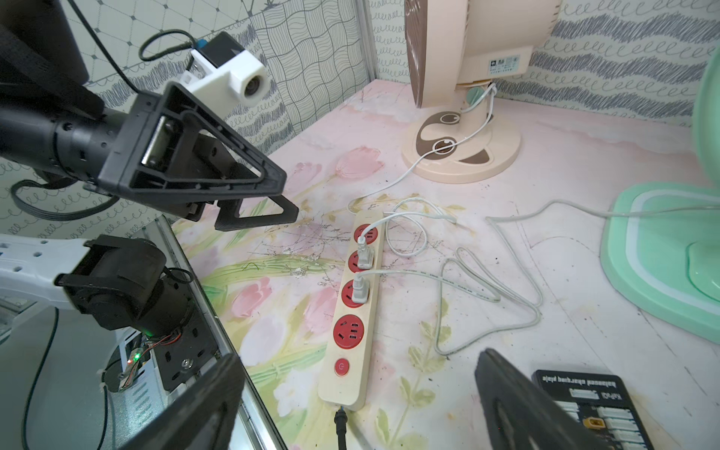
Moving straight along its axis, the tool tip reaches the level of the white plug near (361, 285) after 18 cm.
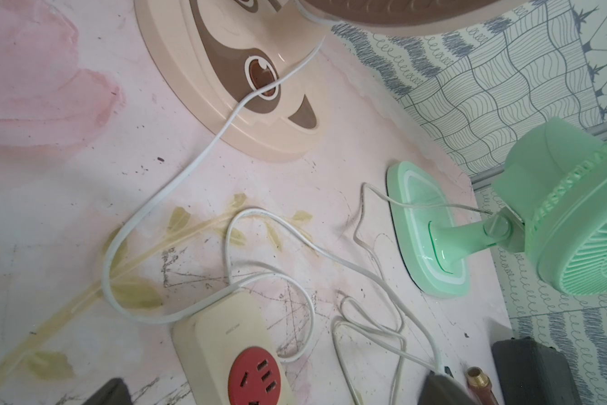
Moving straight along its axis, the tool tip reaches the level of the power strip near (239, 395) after 5 cm.
